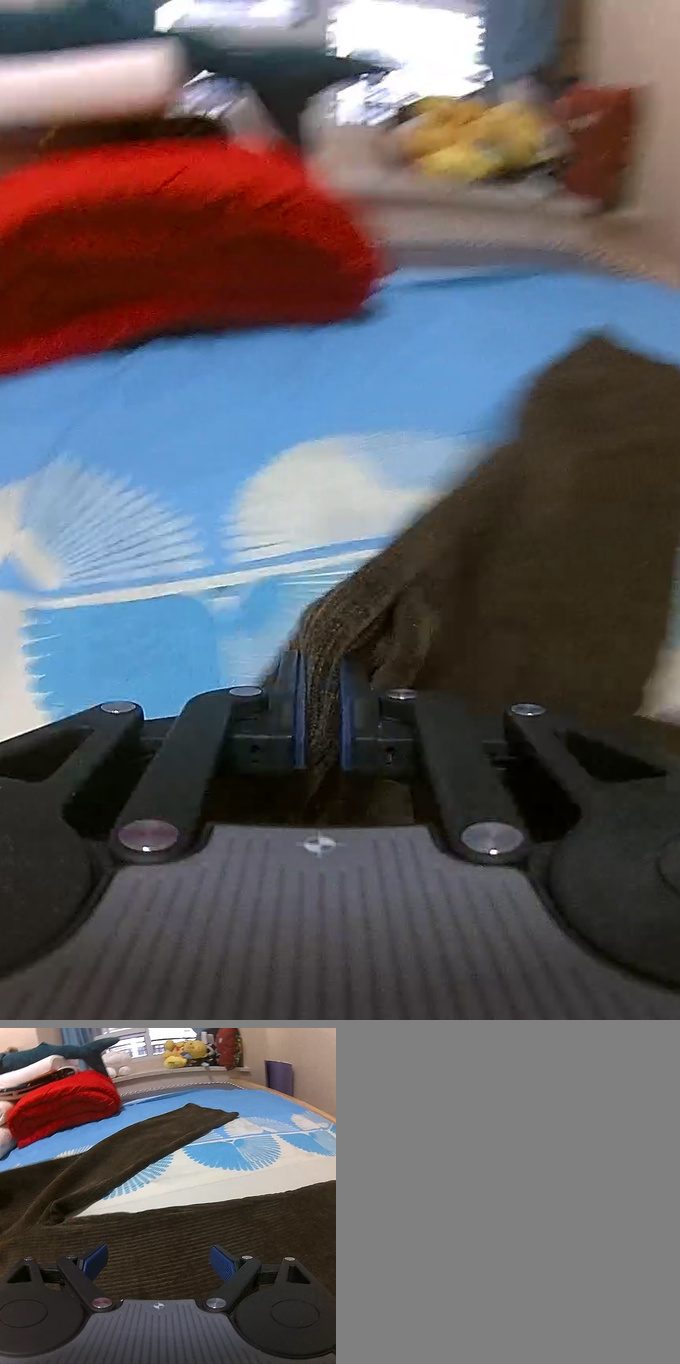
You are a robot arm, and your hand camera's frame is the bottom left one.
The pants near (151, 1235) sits 261 millimeters from the camera.
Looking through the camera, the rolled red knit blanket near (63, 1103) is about 684 millimeters away.
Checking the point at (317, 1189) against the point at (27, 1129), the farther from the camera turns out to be the point at (27, 1129).
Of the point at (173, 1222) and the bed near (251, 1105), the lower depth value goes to the point at (173, 1222).
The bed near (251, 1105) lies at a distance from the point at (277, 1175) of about 539 millimeters.
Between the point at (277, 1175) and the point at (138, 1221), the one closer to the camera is the point at (138, 1221).
